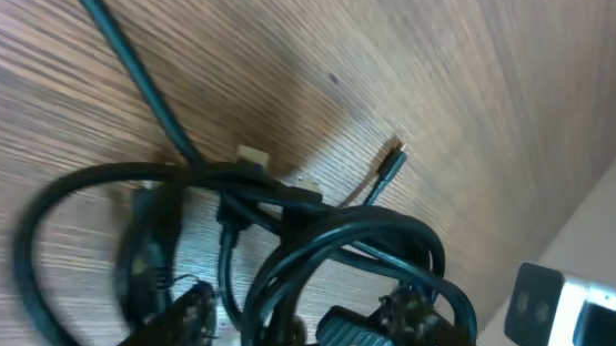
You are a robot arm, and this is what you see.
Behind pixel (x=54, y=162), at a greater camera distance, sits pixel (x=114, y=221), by 2.3 centimetres.
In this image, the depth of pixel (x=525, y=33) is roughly 26.3 centimetres.
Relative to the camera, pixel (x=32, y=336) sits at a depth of 14.8 centimetres.
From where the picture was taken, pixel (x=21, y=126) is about 11.2 centimetres away.
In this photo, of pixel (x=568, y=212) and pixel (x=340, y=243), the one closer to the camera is pixel (x=340, y=243).
